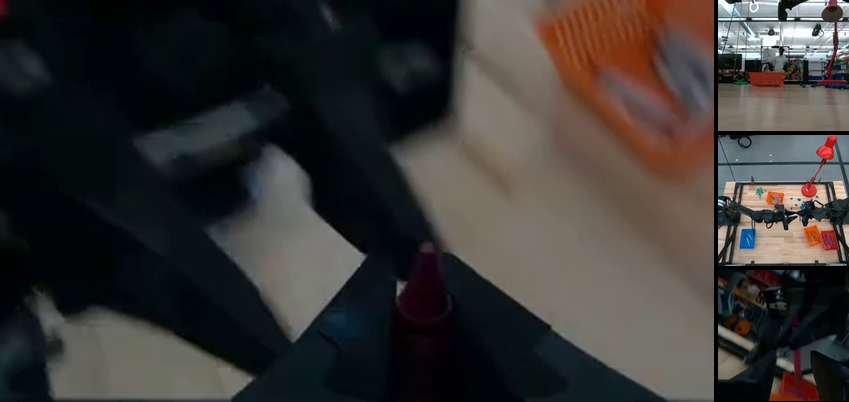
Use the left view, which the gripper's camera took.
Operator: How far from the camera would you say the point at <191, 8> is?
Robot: Looks like 16.7 centimeters.
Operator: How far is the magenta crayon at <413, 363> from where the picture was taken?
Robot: Maybe 9.0 centimeters.
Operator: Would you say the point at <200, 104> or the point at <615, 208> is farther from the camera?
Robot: The point at <615, 208>.
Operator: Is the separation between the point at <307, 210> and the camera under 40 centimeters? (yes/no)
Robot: no
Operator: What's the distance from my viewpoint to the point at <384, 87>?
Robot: Around 20.0 centimeters.
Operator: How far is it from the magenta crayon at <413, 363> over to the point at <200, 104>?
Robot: Looks like 10.4 centimeters.
